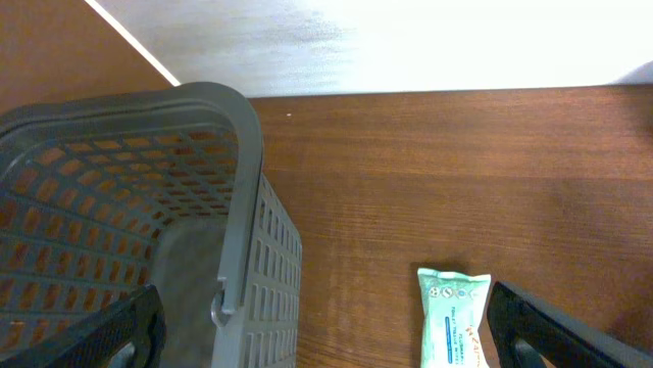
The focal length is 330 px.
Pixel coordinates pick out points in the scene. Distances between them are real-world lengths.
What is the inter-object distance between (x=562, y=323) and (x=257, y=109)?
23.78 inches

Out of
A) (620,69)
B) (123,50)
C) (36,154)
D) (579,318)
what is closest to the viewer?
(36,154)

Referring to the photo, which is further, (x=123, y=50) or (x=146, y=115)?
(x=123, y=50)

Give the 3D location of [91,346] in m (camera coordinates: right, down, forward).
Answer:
(-0.048, 0.033, 0.067)

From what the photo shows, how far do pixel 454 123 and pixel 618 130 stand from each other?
218 mm

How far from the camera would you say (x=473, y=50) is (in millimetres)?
462

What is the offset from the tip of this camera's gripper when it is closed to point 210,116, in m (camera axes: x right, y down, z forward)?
(-0.093, -0.089, 0.169)

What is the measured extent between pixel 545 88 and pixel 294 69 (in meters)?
0.398

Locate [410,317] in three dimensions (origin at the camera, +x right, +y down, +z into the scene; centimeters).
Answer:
(10.6, 17.0, 42.5)

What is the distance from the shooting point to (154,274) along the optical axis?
19.94 inches

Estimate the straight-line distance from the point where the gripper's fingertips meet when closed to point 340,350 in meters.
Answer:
0.378

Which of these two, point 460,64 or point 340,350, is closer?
point 340,350

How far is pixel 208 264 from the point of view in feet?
1.657

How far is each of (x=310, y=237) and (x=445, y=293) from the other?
0.202 m

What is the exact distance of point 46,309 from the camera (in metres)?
0.341

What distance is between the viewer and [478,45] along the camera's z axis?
0.454m

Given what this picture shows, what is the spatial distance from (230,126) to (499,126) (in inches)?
16.34

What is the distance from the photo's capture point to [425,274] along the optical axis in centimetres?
43.1

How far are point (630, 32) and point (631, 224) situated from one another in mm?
237

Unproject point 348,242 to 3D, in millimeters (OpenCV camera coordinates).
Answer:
(29, 84, 482)

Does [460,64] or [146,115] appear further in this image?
[460,64]

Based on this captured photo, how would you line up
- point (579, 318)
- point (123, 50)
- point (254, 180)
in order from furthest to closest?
point (123, 50) → point (579, 318) → point (254, 180)

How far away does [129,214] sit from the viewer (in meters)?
0.454

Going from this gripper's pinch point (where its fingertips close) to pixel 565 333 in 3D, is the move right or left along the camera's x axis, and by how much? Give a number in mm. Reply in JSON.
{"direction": "right", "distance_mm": 50}

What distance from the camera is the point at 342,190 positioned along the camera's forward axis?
1.696ft

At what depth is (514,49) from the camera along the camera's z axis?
45.1 cm

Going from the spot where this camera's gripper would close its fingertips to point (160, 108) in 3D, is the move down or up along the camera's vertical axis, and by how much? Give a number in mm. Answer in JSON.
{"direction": "up", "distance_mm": 94}
